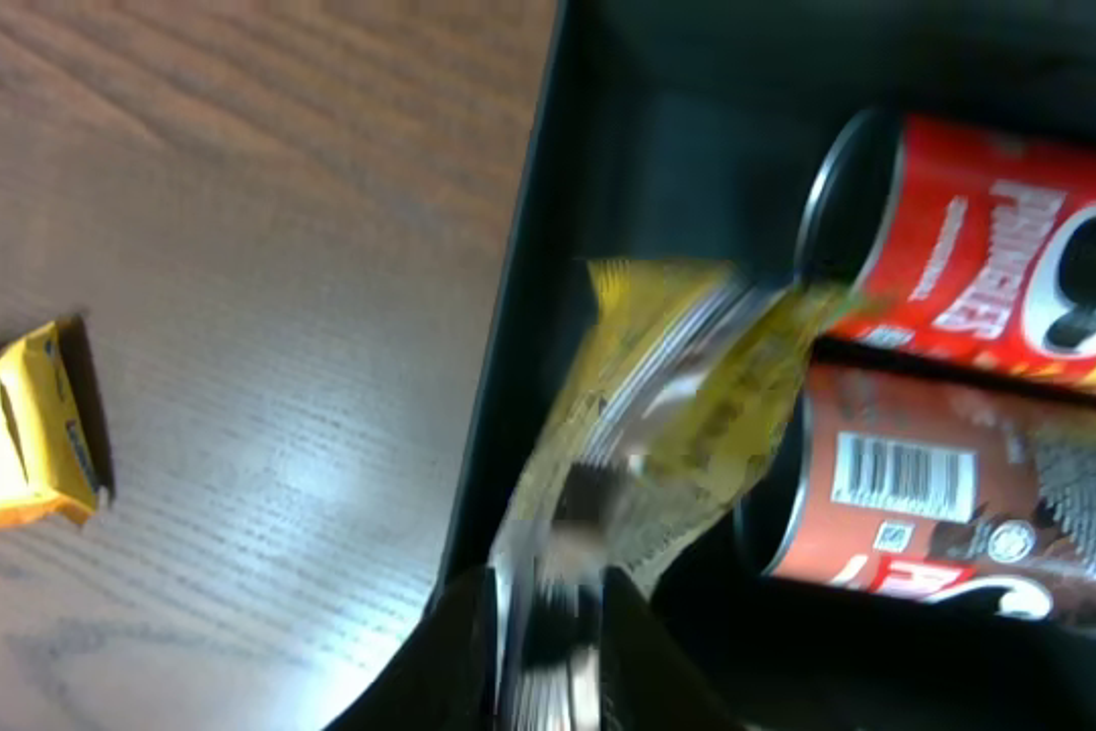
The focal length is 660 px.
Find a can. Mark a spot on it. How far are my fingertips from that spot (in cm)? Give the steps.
Where the fingertips would meet: pixel (531, 598), depth ≈ 9.5 cm
Can: pixel (987, 500), depth ≈ 16.9 cm
Ahead = object depth − fingertip depth = 16.9 − 9.5 = 7.4 cm
Right of the fingertips ≈ 11.7 cm
Down from the fingertips ≈ 0.1 cm
Total distance = √(ahead² + right² + down²) = √(7.4² + 11.7² + 0.1²) = 13.8 cm
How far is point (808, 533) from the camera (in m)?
0.176
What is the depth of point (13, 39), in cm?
24.2
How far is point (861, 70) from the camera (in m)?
0.180
